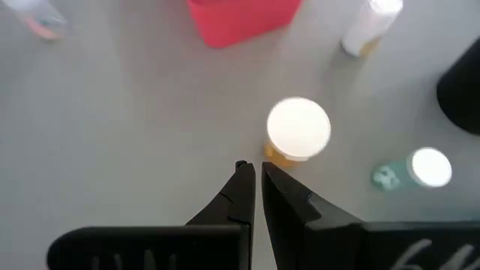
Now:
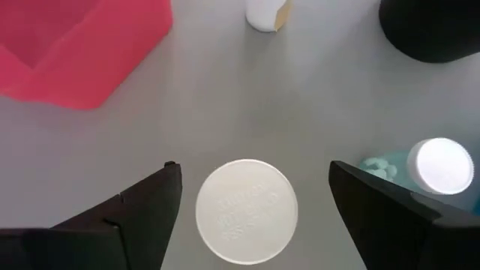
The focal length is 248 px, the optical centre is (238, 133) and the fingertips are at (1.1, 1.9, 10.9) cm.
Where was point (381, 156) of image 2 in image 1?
[389, 164]
